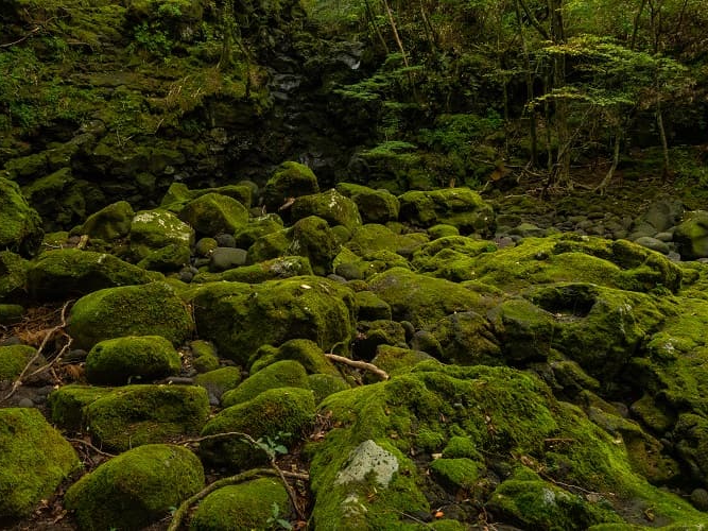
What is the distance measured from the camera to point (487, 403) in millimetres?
2926

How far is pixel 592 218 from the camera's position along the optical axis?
12.1 m

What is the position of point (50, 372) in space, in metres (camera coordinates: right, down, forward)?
(-2.65, 0.93, 4.44)

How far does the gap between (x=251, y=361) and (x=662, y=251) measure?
814 cm

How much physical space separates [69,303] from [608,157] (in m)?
14.4

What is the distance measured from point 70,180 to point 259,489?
40.4ft

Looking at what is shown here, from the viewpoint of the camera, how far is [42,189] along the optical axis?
39.5ft

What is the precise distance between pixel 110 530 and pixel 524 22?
716 inches

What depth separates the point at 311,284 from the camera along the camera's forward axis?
5.34m

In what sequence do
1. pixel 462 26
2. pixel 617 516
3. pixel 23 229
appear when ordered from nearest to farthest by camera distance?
pixel 617 516
pixel 23 229
pixel 462 26

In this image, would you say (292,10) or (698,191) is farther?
(292,10)

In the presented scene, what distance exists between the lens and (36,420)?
10.1ft

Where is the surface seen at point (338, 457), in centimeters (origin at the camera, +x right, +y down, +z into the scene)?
(-8, 99, 262)

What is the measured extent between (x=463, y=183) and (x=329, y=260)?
29.9ft

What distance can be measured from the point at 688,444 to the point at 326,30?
2256 cm

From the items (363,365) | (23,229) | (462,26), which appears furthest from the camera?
(462,26)

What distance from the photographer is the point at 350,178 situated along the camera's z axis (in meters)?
17.2

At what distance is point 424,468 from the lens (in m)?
2.52

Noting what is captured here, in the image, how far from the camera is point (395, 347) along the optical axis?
15.7ft

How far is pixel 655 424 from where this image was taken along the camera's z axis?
4109mm

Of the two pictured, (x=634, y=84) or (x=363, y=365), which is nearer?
(x=363, y=365)

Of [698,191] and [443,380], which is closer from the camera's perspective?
[443,380]

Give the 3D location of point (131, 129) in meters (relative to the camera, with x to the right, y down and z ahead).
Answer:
(-6.14, -3.76, 14.03)
